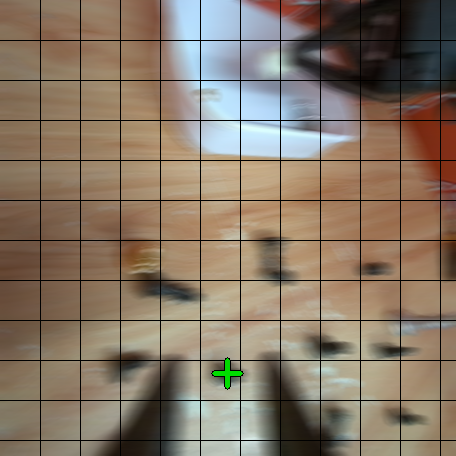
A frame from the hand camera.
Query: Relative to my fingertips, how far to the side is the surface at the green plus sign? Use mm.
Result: right: 5 mm
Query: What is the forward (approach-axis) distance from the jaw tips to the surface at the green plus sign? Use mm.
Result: approx. 67 mm
